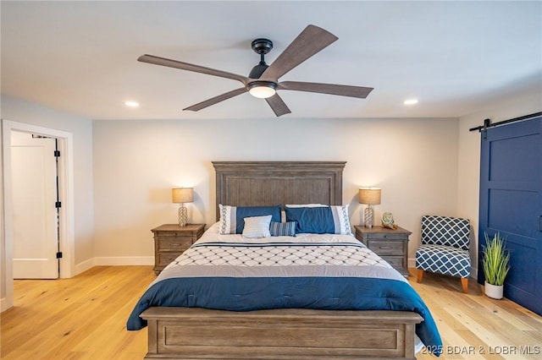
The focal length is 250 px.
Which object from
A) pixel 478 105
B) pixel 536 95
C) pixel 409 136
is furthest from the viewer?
pixel 409 136

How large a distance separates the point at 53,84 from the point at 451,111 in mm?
4821

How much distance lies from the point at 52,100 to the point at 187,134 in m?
1.66

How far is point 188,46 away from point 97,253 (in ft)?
12.7

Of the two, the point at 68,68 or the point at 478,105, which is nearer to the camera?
the point at 68,68

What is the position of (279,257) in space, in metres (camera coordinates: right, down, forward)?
(0.08, 0.73, 2.38)

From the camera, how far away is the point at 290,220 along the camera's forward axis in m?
3.42

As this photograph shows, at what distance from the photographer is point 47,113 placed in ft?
10.8

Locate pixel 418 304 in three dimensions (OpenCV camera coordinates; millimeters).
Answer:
(1085, 917, 1855)

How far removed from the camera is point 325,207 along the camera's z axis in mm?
3480

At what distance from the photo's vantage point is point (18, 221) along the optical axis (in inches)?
139

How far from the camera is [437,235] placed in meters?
3.72

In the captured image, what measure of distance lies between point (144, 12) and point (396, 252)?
3.79 meters

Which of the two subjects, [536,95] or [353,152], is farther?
[353,152]

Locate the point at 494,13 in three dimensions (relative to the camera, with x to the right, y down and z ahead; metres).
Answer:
(1.25, -0.93, 1.41)

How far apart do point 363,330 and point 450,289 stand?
214 centimetres

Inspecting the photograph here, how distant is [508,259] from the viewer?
297 centimetres

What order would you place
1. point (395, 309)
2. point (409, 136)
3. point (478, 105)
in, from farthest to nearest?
point (409, 136) → point (478, 105) → point (395, 309)

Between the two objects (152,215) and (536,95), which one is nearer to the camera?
(536,95)

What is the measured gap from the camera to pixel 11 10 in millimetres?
1383

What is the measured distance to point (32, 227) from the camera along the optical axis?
355 cm

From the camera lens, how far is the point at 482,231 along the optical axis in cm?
341

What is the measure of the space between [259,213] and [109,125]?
2.86 metres
